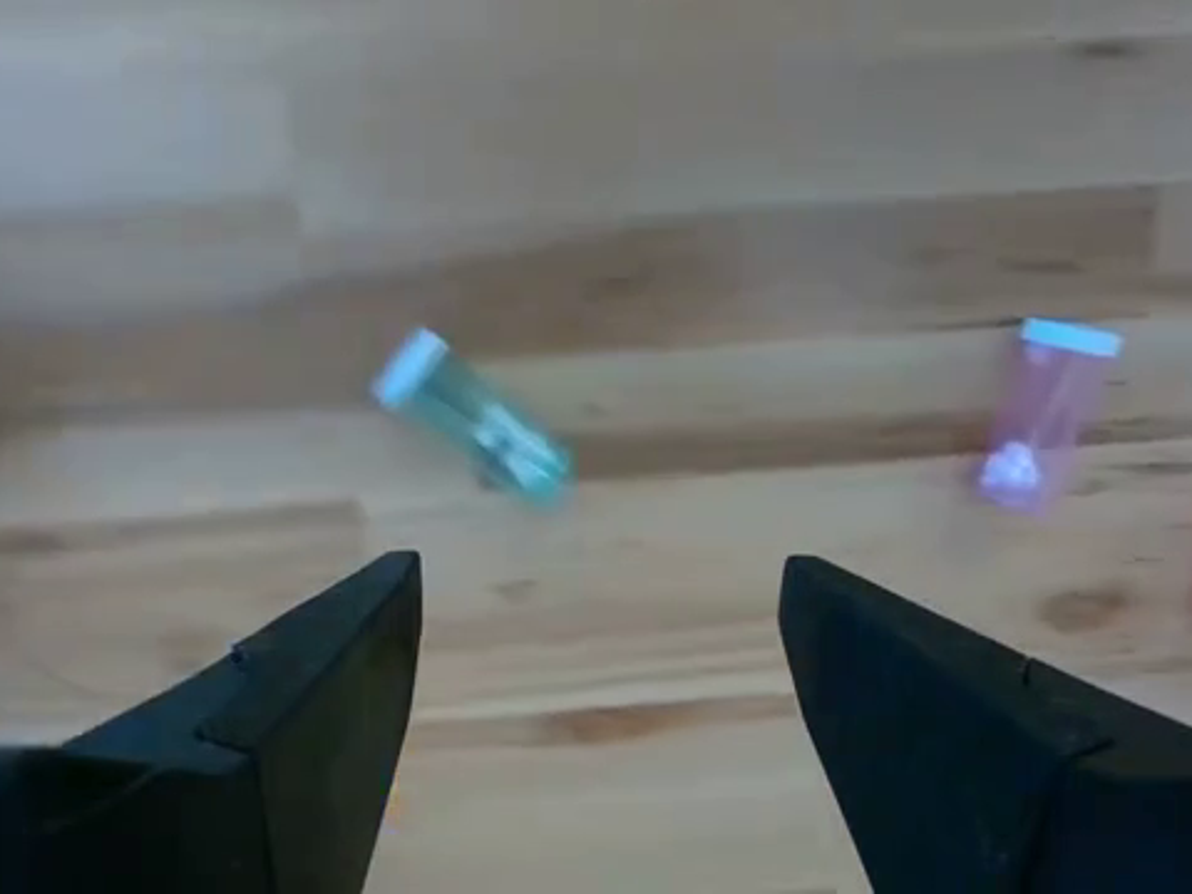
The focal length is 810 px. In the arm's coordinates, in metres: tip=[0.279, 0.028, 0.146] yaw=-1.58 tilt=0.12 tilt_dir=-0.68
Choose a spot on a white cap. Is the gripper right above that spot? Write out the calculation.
White cap: pixel (425, 348)
Going straight down, the gripper lands at: (540, 386)
Error right in the picture ≈ -0.037 m
Error up in the picture ≈ 0.014 m
Picture right, in the arm's axes = (cos(yaw), sin(yaw)) = (cos(-1.58), sin(-1.58)) = (-0.009, -1.000)
Picture up, in the arm's axes = (-sin(yaw), cos(yaw)) = (1.000, -0.009)
Move = error right · picture right + error up · picture up = -0.037 · (-0.009, -1.000) + 0.014 · (1.000, -0.009) = (0.014, 0.037) m
Target = tip + move = (0.279, 0.028) + (0.014, 0.037) = (0.293, 0.065) m
Distance to move = √(0.014² + 0.037²) = 0.040 m
Lined up (within 0.02 m)? 0.040 ≥ 0.02, so no
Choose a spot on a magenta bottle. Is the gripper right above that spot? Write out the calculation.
Magenta bottle: pixel (1066, 356)
Going straight down, the gripper lands at: (540, 386)
Error right in the picture ≈ 0.179 m
Error up in the picture ≈ 0.010 m
Picture right, in the arm's axes = (cos(yaw), sin(yaw)) = (cos(-1.58), sin(-1.58)) = (-0.009, -1.000)
Picture up, in the arm's axes = (-sin(yaw), cos(yaw)) = (1.000, -0.009)
Move = error right · picture right + error up · picture up = 0.179 · (-0.009, -1.000) + 0.010 · (1.000, -0.009) = (0.008, -0.179) m
Target = tip + move = (0.279, 0.028) + (0.008, -0.179) = (0.287, -0.151) m
Distance to move = √(0.008² + (-0.179)²) = 0.179 m
Lined up (within 0.02 m)? 0.179 ≥ 0.02, so no
